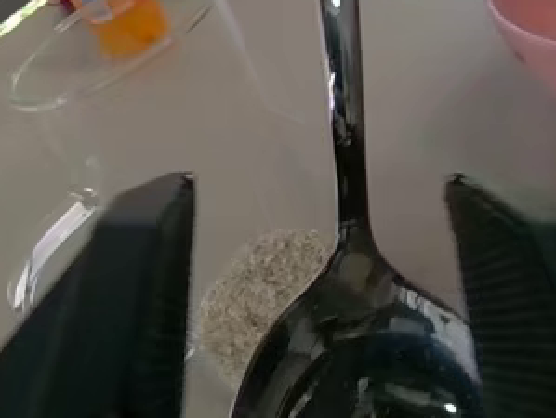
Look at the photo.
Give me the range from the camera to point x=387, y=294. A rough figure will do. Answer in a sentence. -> The z-distance from the camera to point x=387, y=294 is 14 cm.
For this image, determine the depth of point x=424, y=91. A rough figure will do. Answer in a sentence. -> The distance from the camera to point x=424, y=91 is 32 cm.
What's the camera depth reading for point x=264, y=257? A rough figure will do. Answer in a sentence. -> The distance from the camera to point x=264, y=257 comes out to 27 cm.
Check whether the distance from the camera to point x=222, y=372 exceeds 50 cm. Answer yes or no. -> no
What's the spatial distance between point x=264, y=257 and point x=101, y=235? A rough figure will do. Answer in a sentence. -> The distance from point x=264, y=257 to point x=101, y=235 is 19 cm.
